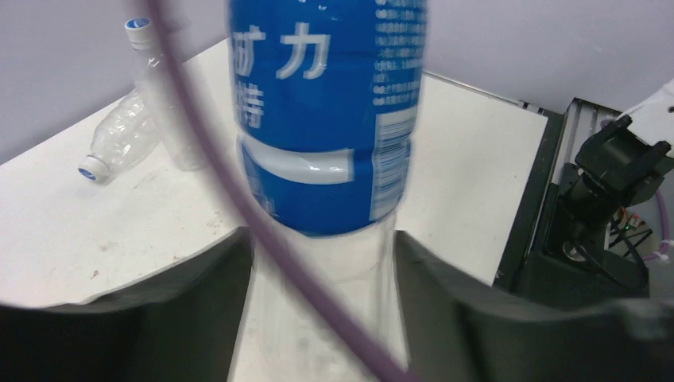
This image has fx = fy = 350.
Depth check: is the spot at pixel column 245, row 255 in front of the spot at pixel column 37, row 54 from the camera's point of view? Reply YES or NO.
YES.
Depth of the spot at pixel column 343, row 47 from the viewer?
About 0.088 metres.
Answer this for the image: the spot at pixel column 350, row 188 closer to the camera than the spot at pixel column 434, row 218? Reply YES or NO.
YES.
